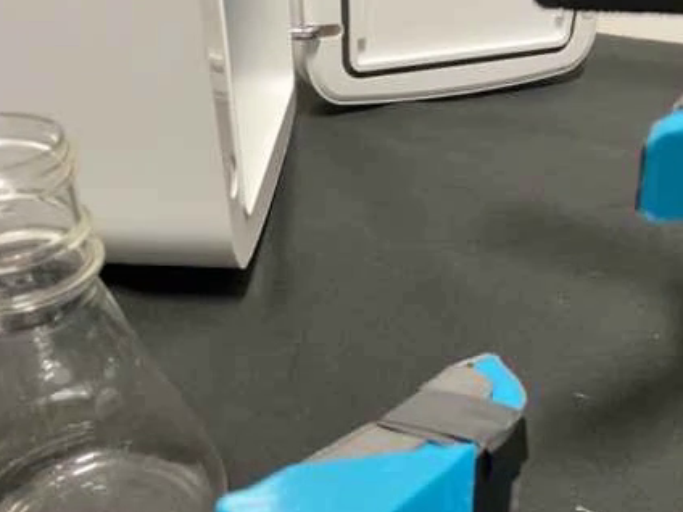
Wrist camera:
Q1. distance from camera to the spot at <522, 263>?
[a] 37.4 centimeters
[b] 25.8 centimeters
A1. a

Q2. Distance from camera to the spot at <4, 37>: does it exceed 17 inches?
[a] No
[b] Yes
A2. a

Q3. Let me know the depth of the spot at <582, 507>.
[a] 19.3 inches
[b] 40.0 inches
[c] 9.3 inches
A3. c

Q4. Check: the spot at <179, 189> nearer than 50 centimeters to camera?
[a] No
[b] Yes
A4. b

